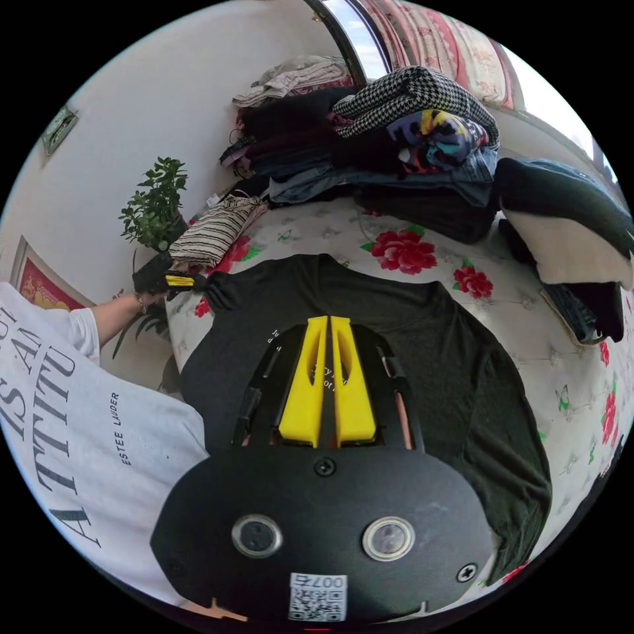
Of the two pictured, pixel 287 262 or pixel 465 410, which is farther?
pixel 287 262

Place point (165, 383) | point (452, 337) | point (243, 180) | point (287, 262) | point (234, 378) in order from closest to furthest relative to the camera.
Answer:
point (452, 337) < point (234, 378) < point (287, 262) < point (243, 180) < point (165, 383)

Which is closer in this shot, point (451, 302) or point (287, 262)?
point (451, 302)

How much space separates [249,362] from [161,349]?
5.471 feet

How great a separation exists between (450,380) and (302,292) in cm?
39.0

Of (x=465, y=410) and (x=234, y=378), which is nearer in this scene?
(x=465, y=410)

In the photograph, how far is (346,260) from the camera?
0.500 meters

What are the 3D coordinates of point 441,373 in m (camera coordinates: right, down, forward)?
(0.235, 0.095, 0.289)

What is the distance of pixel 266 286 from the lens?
0.534m

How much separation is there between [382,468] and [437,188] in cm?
61.9

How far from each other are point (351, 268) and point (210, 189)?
1.458m

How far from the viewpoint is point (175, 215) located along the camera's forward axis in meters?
0.771

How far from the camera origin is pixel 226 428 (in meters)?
0.362

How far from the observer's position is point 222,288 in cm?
57.8

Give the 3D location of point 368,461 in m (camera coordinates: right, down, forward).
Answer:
(0.016, 0.041, 0.044)

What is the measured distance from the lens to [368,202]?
56.4 cm

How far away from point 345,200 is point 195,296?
2.403 ft

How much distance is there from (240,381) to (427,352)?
0.416m

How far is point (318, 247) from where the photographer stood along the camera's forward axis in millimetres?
562

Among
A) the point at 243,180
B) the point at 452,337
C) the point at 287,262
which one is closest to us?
the point at 452,337

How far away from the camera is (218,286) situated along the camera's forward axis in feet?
1.933

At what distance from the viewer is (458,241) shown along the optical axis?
40.9 cm

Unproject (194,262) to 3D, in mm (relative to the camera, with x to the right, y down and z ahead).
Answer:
(-557, -277, 728)
